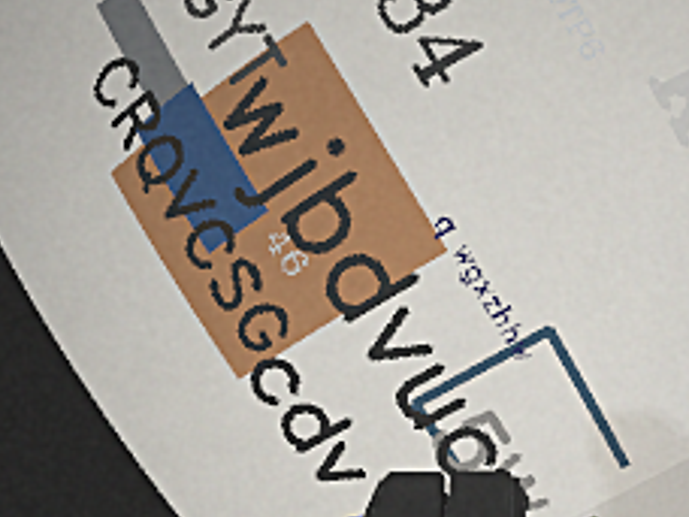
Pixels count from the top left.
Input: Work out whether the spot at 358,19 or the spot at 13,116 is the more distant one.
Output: The spot at 13,116.
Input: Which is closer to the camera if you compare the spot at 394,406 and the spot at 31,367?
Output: The spot at 394,406.
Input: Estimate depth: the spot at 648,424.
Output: 20.7 centimetres.
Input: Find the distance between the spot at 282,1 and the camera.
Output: 21.3 centimetres.
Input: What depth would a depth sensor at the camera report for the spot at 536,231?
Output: 20.6 centimetres.
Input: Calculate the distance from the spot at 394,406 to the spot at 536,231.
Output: 7.8 centimetres.
